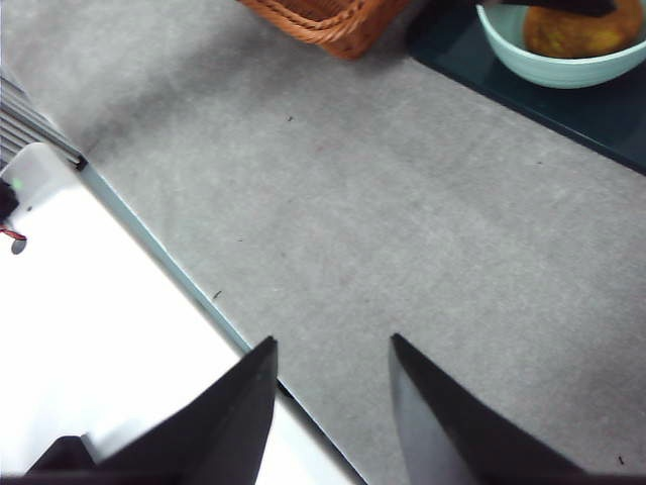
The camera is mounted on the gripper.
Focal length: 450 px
distant one of the spot at pixel column 452, row 358, the spot at pixel column 203, row 231:
The spot at pixel column 203, row 231
camera-to-spot at pixel column 144, row 153 distance:
42.7 centimetres
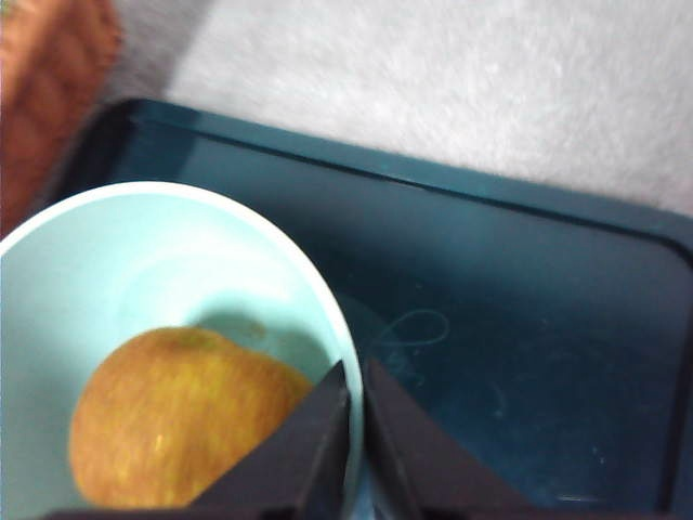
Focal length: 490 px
distant one of the spot at pixel column 16, row 420, the spot at pixel column 74, row 38:
The spot at pixel column 74, row 38
camera-to-spot at pixel column 573, row 293 distance:
17.2 centimetres
